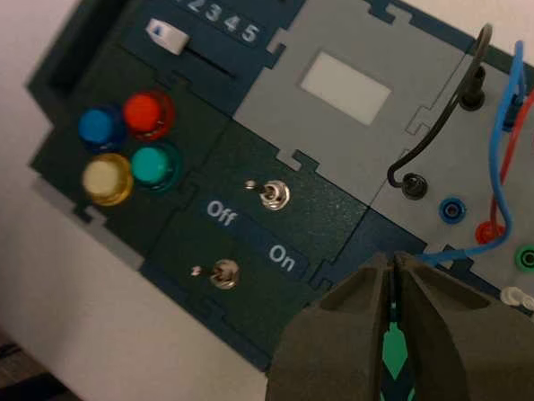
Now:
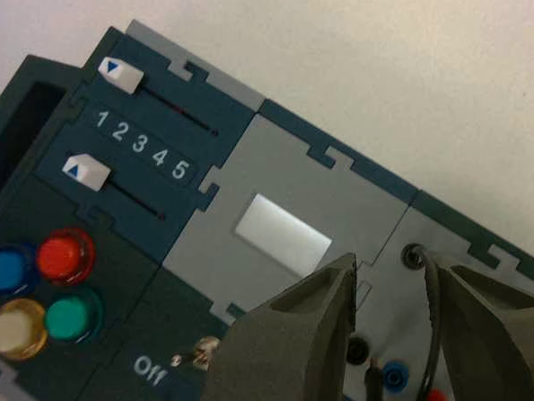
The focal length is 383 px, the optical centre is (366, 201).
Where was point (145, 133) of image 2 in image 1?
[217, 2]
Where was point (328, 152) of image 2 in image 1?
[388, 9]
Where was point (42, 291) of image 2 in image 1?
[127, 146]
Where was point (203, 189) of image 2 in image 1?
[270, 49]
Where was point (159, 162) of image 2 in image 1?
[230, 27]
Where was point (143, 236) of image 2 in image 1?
[215, 94]
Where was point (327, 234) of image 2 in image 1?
[386, 84]
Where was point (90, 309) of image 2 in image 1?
[169, 160]
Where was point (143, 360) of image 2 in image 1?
[215, 204]
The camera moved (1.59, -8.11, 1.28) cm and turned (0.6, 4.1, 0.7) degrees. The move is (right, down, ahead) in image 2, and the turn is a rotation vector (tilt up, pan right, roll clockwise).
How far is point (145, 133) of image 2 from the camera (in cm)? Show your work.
In image 1: (217, 2)
Lens distortion: small
Without the rotation = (217, 2) rotated by (-0.6, -4.1, -0.7) degrees = (183, 3)
Parallax in y = 3 − 133 = -130 px
Pixels from centre = 3 − 201 = -198 px
Depth = (focal length × move down − pixels from centre × move ahead) ÷ parallax = (383 × (-8.11) − (-198) × 1.28) ÷ (-130) = (-3106.13 − (-253.44)) ÷ (-130) = -2852.69 ÷ (-130) = 21.9 cm
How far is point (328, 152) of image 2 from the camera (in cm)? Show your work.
In image 1: (388, 9)
Lens distortion: small
Without the rotation = (388, 9) rotated by (-0.6, -4.1, -0.7) degrees = (358, 14)
Parallax in y = 14 − 152 = -138 px
Pixels from centre = 14 − 201 = -187 px
Depth = (focal length × move down − pixels from centre × move ahead) ÷ parallax = (383 × (-8.11) − (-187) × 1.28) ÷ (-138) = (-3106.13 − (-239.36)) ÷ (-138) = -2866.77 ÷ (-138) = 20.8 cm
